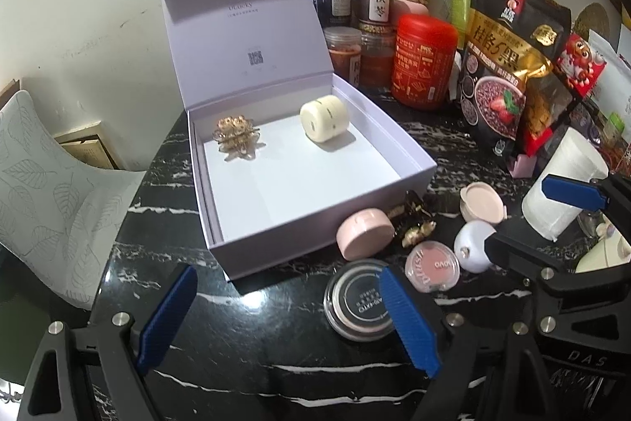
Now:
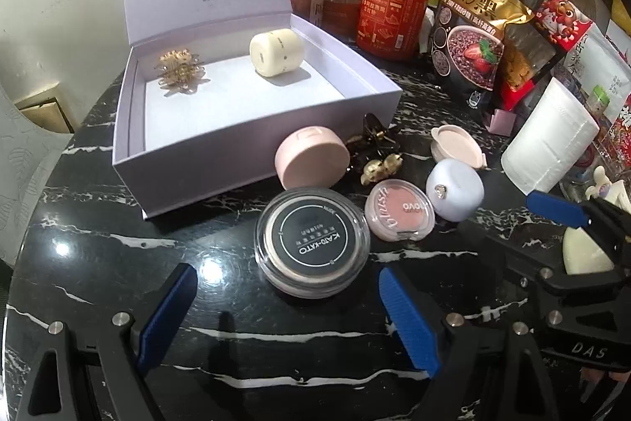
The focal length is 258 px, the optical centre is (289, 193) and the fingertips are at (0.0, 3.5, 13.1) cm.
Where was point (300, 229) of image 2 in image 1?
[358, 293]
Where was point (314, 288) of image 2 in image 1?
[368, 335]
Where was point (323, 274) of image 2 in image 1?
[375, 325]
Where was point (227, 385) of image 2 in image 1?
[301, 405]
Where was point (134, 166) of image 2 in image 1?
[225, 248]
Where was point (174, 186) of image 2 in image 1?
[255, 258]
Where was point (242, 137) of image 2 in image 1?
[311, 220]
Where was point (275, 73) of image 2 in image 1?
[325, 139]
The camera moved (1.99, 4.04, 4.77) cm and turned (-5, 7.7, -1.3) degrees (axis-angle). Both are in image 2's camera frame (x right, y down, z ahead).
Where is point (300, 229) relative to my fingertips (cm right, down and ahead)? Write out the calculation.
Match in image 1: (358, 293)
Lens distortion: too large to triangulate
Estimated depth ≈ 14.2 cm
Right of the camera = (x - centre x) * depth / focal length = (300 - 289) * 14.2 / 258 = 0.6 cm
Down from the camera = (y - centre y) * depth / focal length = (229 - 193) * 14.2 / 258 = 2.0 cm
From the fingertips = (right, down, depth) - fingertips = (0.6, 2.0, 14.2) - (0.0, 3.5, 13.1) = (0.6, -1.5, 1.1) cm
Between the fingers? maybe
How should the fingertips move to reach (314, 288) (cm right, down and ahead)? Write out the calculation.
Match in image 1: (368, 335)
Lens distortion: too large to triangulate
Estimated depth ≈ 12.7 cm
Right of the camera ≈ 1.3 cm
Down from the camera ≈ 5.0 cm
From the fingertips = (right, down, depth) - fingertips = (1.3, 5.0, 12.7) - (0.0, 3.5, 13.1) = (1.3, 1.5, -0.4) cm
Between the fingers? maybe
